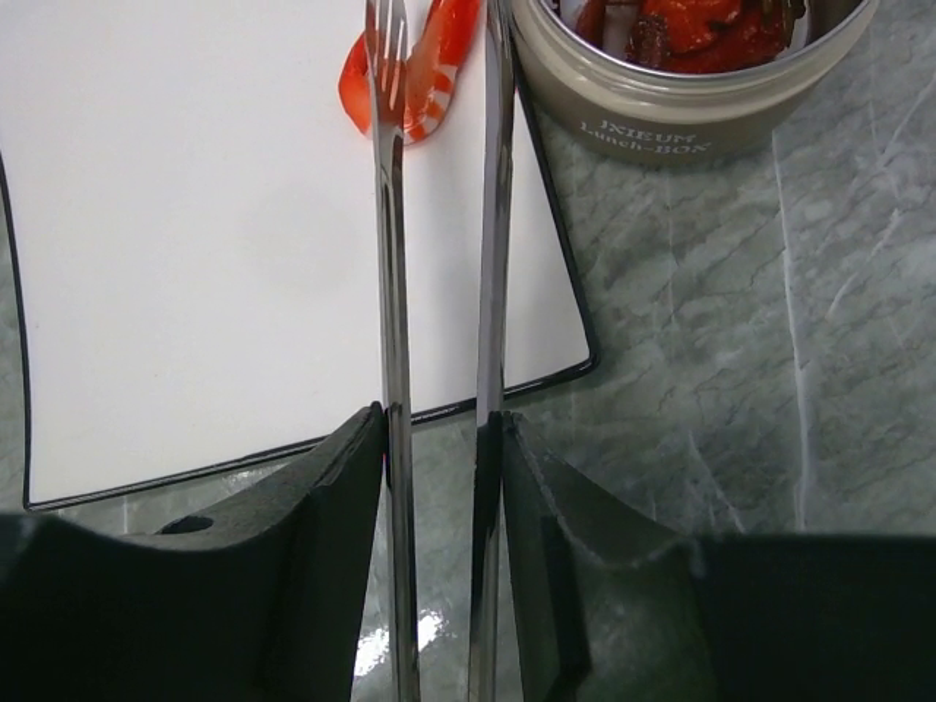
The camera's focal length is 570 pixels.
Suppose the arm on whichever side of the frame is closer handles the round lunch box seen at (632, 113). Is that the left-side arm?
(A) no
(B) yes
(A) no
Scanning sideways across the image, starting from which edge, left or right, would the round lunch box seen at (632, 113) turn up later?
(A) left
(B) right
(A) left
